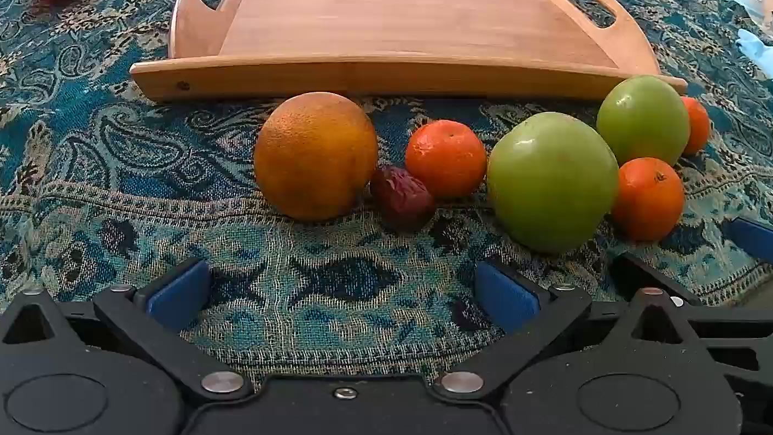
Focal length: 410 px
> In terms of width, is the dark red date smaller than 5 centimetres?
Yep.
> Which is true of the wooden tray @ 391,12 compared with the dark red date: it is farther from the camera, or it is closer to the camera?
Farther.
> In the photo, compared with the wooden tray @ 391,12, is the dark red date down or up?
Down.
